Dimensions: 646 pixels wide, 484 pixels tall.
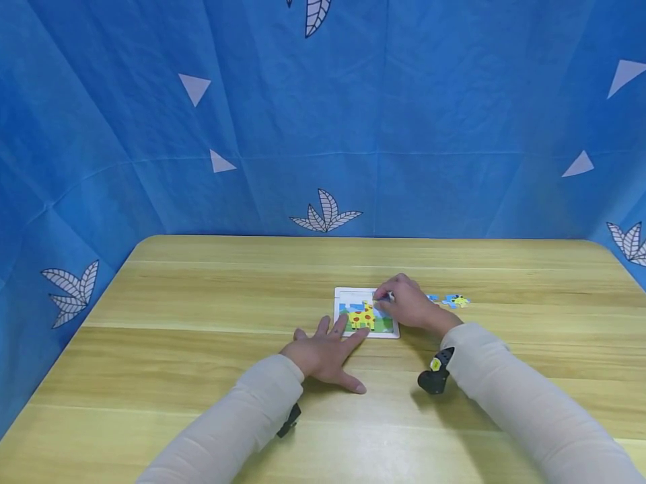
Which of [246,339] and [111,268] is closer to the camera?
[246,339]

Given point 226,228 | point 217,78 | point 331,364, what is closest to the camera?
point 331,364

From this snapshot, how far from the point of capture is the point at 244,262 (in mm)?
678

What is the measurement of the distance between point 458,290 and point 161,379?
1.730 ft

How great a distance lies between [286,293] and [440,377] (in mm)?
302

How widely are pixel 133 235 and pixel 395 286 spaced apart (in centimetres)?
57.9

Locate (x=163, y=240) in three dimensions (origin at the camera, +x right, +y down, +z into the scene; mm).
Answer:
(-370, -5, 750)

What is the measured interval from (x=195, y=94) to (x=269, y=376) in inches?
18.81

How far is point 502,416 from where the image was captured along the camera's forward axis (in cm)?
34.8

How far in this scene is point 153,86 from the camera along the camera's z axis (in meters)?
0.515

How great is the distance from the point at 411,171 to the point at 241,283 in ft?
1.309

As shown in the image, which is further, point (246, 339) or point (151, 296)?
point (151, 296)

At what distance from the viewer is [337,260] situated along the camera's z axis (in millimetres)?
673

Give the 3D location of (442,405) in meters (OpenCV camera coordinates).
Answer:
(0.167, 0.256, 0.464)

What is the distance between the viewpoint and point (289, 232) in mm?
733

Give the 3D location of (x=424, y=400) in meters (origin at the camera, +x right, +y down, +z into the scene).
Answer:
(0.145, 0.251, 0.471)

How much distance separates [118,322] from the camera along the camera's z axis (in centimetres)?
57.9

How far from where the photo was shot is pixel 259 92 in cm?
50.3

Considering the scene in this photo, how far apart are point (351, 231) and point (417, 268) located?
0.556 feet

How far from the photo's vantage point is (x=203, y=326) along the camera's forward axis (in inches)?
22.41

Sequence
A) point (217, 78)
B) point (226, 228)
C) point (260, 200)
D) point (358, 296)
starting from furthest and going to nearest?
point (226, 228) > point (260, 200) > point (358, 296) > point (217, 78)

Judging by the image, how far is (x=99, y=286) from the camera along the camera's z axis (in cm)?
63.1

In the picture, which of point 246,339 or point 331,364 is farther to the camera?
point 246,339
